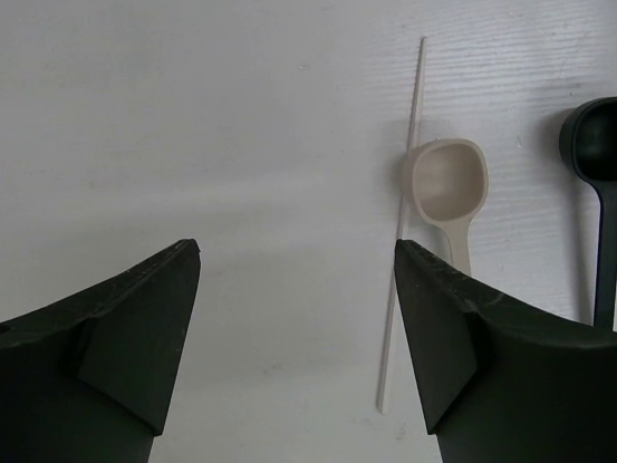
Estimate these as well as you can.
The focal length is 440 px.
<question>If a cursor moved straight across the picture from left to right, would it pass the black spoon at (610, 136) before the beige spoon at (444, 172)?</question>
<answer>No</answer>
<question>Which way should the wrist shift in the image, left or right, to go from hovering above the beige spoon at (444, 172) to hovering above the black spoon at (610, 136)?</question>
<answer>Right</answer>
